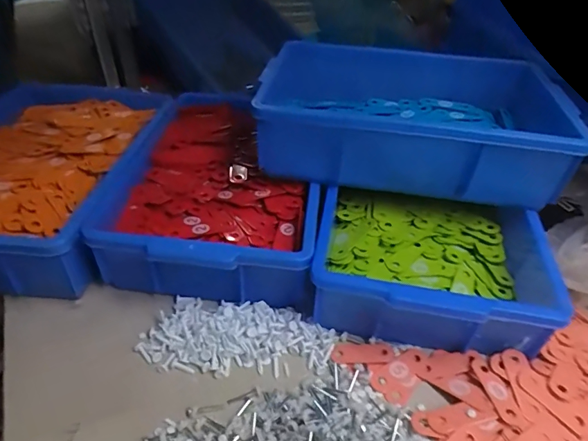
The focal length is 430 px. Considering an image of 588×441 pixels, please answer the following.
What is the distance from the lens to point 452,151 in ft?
1.490

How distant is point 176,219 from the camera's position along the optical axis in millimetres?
505

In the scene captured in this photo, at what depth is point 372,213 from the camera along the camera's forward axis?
545 mm

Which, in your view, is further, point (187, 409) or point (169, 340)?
point (169, 340)

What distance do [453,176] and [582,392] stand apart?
0.243 m

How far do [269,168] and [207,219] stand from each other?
97mm

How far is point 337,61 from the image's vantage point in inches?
22.08

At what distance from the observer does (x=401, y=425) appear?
0.391 metres

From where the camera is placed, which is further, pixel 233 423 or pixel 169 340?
pixel 169 340

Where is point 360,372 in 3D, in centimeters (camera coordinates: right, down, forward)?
(6.7, 15.3, 43.0)

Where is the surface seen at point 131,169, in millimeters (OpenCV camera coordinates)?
(-198, -62, 521)

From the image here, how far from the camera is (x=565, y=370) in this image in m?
0.417

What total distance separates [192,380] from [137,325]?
90mm

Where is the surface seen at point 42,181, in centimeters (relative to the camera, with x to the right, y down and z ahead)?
(-30.9, -4.9, 52.4)

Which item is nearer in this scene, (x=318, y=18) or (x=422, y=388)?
(x=422, y=388)

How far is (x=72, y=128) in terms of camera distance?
583 millimetres

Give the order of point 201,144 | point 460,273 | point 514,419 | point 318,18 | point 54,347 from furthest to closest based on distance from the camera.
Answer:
point 318,18 → point 201,144 → point 460,273 → point 54,347 → point 514,419

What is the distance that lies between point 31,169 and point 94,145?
3.18 inches

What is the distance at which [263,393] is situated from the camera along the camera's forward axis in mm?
413

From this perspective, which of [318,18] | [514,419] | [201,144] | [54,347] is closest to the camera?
[514,419]

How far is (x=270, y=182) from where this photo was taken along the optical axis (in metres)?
0.543

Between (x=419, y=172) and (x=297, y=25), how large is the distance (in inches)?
32.37

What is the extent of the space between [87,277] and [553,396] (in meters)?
0.500
